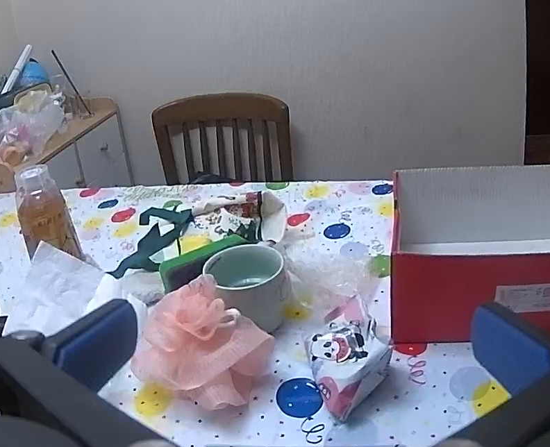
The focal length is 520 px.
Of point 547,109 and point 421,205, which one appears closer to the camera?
point 421,205

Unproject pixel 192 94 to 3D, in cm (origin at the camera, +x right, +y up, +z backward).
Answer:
(-26.0, 40.0, -156.6)

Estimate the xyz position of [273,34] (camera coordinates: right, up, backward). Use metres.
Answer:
(-0.009, 0.553, -1.449)

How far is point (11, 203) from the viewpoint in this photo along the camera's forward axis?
3.315 ft

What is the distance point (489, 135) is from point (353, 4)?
0.580 m

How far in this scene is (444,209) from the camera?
0.650 metres

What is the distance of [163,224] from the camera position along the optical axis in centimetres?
74.2

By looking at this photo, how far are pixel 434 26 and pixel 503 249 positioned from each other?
96.3 centimetres

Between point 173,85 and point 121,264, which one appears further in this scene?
point 173,85

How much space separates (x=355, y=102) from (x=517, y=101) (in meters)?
0.506

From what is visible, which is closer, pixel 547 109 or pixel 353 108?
pixel 353 108

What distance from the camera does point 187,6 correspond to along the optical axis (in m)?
1.443

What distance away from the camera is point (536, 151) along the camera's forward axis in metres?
2.799

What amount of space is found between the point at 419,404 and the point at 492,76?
4.111 feet

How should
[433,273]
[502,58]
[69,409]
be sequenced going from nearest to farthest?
[69,409]
[433,273]
[502,58]

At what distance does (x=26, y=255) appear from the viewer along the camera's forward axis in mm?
797

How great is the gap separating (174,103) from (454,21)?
2.880 ft

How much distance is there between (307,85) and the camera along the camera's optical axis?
1.503 metres

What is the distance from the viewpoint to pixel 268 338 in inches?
18.17

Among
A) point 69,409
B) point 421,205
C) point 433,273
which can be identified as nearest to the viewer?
point 69,409

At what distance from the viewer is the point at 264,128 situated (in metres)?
1.522

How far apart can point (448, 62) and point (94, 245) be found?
112.7 centimetres

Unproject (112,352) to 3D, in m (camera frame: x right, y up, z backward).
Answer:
(-0.039, -0.031, -0.117)
